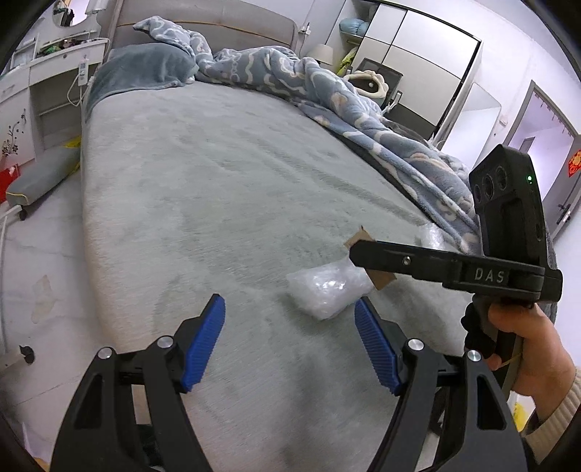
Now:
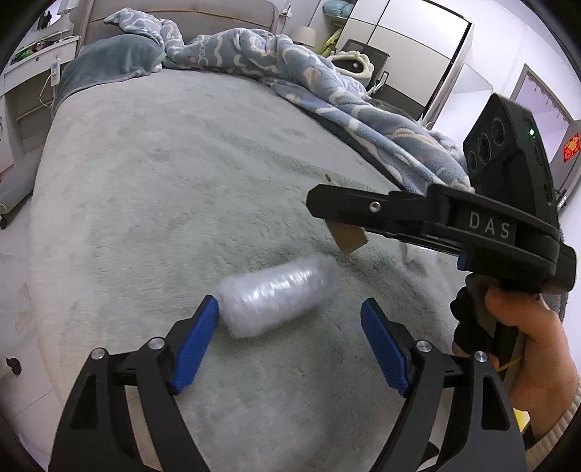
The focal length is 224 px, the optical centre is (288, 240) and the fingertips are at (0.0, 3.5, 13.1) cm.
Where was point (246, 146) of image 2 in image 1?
[295, 164]
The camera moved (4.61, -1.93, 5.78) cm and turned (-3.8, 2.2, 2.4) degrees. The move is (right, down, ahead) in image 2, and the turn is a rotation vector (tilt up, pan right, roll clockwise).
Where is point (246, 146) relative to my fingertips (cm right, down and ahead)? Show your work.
In image 1: (295, 164)
Lens distortion: too large to triangulate
Depth by eye ≈ 25.4 cm
Right of the camera ≈ -5.2 cm
Down from the camera ≈ -11.5 cm
Offset = (right, down, depth) - fingertips = (-5.2, -11.5, 25.4) - (0.0, 3.5, 13.1) = (-5.2, -15.0, 12.3) cm
Between the fingers? no
